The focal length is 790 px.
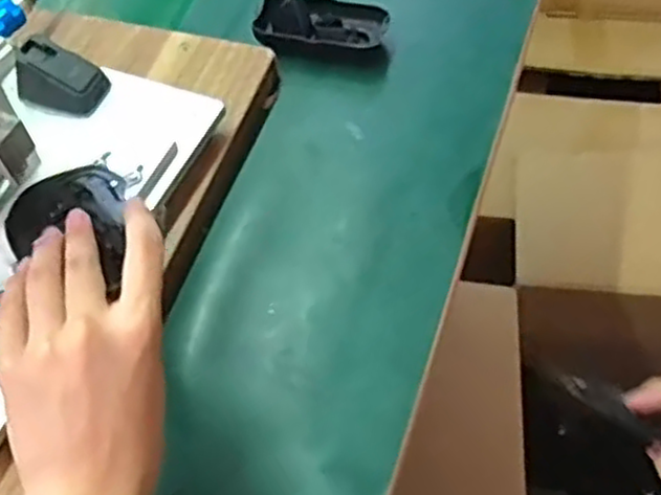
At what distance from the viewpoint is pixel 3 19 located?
0.61m

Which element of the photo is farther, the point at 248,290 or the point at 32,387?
the point at 248,290

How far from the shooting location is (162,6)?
0.74 meters

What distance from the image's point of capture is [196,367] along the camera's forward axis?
1.717 feet

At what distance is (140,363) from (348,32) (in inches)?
15.33

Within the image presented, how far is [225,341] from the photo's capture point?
53.4cm

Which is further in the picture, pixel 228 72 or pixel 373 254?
pixel 228 72

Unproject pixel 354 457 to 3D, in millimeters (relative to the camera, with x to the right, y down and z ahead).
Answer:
(13, 128, 487)

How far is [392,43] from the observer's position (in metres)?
0.66

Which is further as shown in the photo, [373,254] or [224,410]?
[373,254]

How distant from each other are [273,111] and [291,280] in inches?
6.06

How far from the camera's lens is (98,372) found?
1.137ft

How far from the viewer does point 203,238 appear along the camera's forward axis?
0.57 meters

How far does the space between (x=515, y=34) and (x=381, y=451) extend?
1.175 ft

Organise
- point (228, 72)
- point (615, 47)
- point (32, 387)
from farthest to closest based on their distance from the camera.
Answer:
point (615, 47)
point (228, 72)
point (32, 387)

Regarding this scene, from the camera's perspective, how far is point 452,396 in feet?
2.72

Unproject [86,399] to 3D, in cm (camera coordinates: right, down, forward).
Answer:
(-11.0, 6.8, 34.7)

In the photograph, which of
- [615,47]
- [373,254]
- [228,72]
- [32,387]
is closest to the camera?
[32,387]

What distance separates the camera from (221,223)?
579mm

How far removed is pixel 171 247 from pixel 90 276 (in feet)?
0.52

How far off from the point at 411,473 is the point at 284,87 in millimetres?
420

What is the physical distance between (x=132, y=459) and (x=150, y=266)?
9.0 centimetres

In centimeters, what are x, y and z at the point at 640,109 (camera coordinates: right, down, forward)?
(38.7, -17.5, 104.4)
